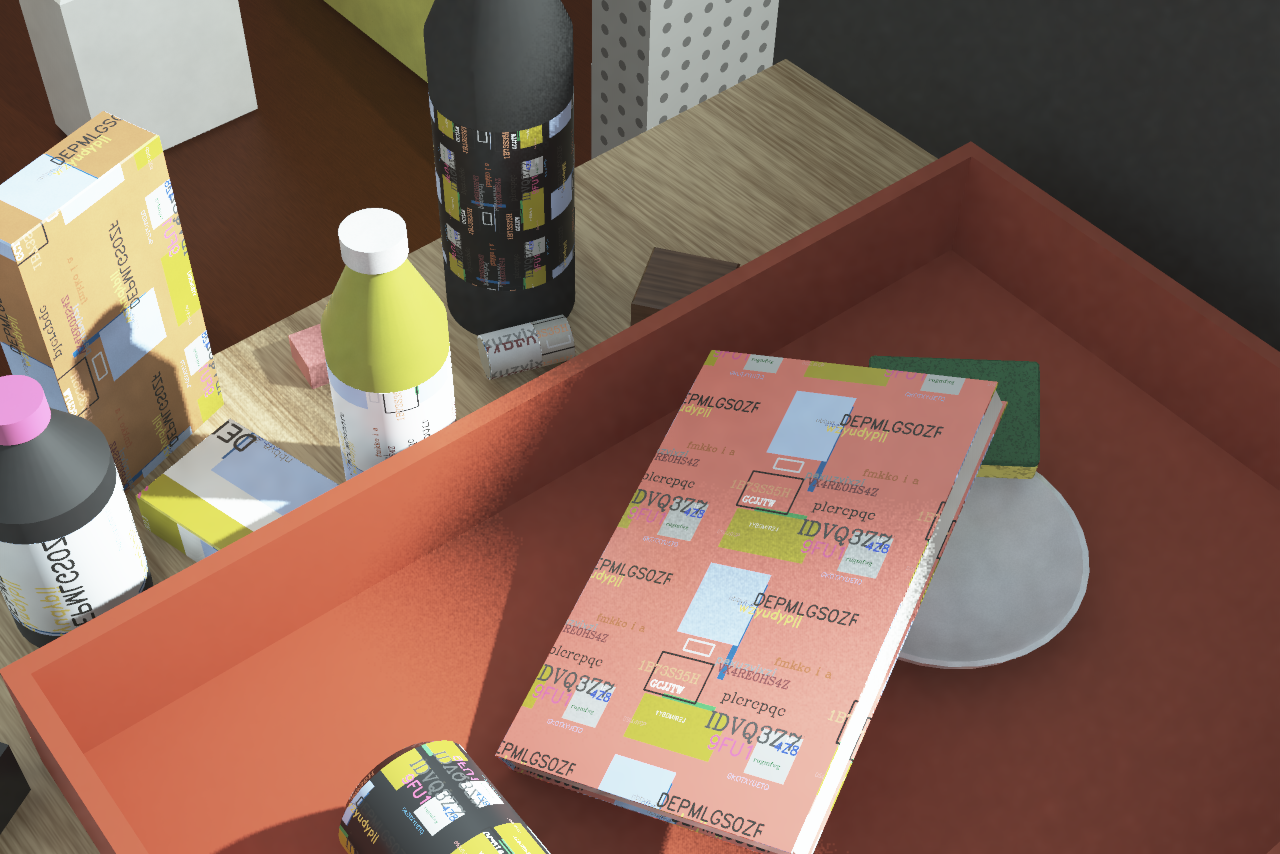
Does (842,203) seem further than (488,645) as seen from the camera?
Yes

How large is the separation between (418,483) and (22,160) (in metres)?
1.718

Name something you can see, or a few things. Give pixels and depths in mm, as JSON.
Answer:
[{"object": "battery", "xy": [526, 347], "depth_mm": 910}, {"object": "block", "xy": [310, 355], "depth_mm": 909}]

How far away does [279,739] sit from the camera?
0.761m

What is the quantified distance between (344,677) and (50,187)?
0.867 ft

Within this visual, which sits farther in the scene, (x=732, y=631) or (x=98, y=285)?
(x=98, y=285)

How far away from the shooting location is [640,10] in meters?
1.671

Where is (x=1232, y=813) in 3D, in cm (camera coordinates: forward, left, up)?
(74.7, -27.0, -17.6)

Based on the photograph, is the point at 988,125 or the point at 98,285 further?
the point at 988,125

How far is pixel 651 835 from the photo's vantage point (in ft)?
2.404

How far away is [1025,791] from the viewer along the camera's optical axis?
75.2 cm

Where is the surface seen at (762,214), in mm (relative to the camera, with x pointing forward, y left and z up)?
(1025, -77, 133)

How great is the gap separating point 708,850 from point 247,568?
245mm

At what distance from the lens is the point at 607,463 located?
2.887ft

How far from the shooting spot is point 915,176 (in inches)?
36.84

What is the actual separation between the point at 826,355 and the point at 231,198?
1.488 metres

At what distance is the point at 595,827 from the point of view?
2.410ft

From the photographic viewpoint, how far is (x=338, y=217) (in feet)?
7.283
